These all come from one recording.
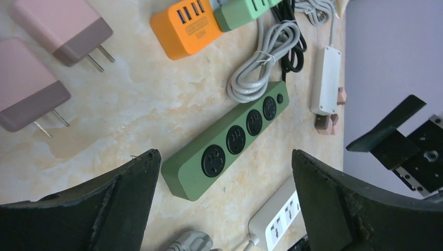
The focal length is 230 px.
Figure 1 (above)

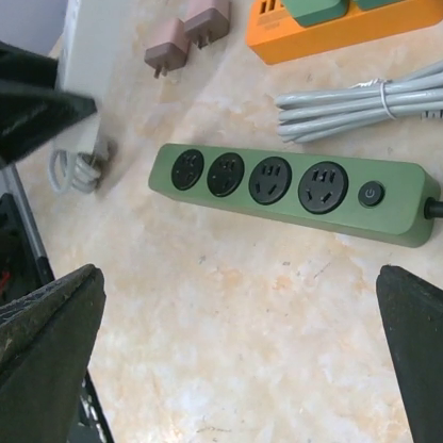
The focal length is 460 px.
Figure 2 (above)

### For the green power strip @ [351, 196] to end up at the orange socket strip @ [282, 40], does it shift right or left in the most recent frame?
left

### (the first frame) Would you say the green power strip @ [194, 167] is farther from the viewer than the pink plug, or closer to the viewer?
farther

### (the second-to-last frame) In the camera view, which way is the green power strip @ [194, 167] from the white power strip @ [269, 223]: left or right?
left

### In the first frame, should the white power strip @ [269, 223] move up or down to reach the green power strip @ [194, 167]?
up

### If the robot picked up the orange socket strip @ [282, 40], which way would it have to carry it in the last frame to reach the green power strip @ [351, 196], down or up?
down

